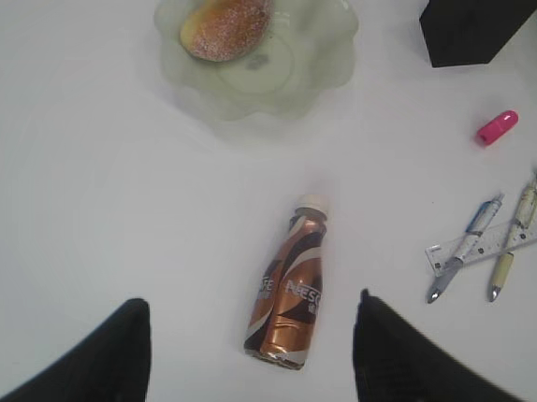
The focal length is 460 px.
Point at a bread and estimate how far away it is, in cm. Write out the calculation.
Pixel: (223, 26)
Endpoints: (180, 31), (266, 31)
Apparent span = 266 − 180 = 86 px
Real span ≈ 9.5 cm
Depth = focal length × real span ÷ apparent span = 460 × 9.5 ÷ 86 = 50.8 cm
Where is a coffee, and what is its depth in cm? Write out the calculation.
Pixel: (288, 304)
Endpoints: (272, 363), (313, 197)
Apparent span = √((313 − 272)² + (363 − 197)²) = 171 px
Real span ≈ 16.1 cm
Depth = focal length × real span ÷ apparent span = 460 × 16.1 ÷ 171 = 43.3 cm
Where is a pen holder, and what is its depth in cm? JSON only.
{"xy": [474, 33], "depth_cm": 50.1}
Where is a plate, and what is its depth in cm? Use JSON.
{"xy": [319, 75], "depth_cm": 51.3}
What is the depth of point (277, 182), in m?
0.495
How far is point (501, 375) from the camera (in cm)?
44.6
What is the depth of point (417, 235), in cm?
48.4
